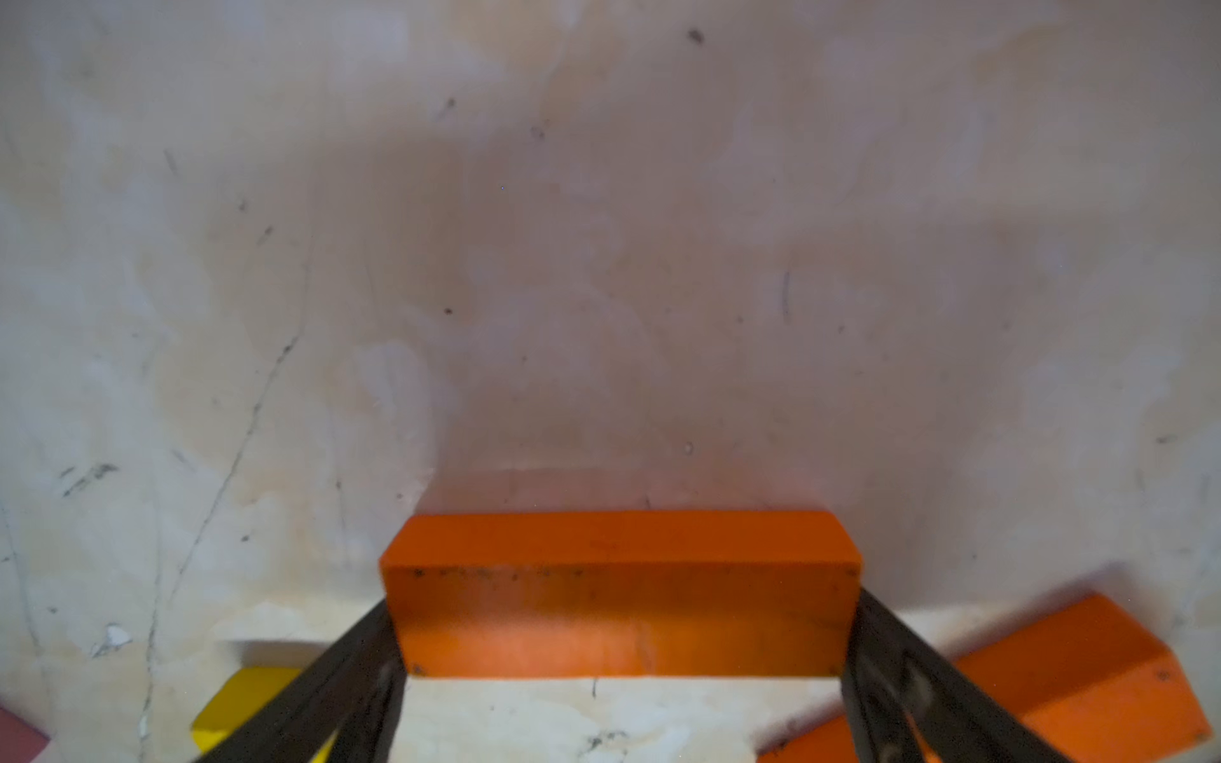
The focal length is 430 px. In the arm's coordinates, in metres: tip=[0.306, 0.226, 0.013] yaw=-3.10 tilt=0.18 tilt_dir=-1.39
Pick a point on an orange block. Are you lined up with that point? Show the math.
Orange block: at (620, 594)
Going straight down, the gripper lands at: (614, 621)
Offset right in the picture ≈ 0.002 m
Offset up in the picture ≈ 0.018 m
Picture right, in the arm's axes = (cos(yaw), sin(yaw)) = (cos(-3.10), sin(-3.10)) = (-0.999, -0.042)
Picture up, in the arm's axes = (-sin(yaw), cos(yaw)) = (0.042, -0.999)
Move = offset right × picture right + offset up × picture up = 0.002 × (-0.999, -0.042) + 0.018 × (0.042, -0.999) = (-0.001, -0.018) m
Target = tip + move = (0.306, 0.226) + (-0.001, -0.018) = (0.305, 0.208) m
Length of the move = √((-0.001)² + (-0.018)²) = 0.018 m
Lined up (within 0.02 m)? 0.018 < 0.02, so yes
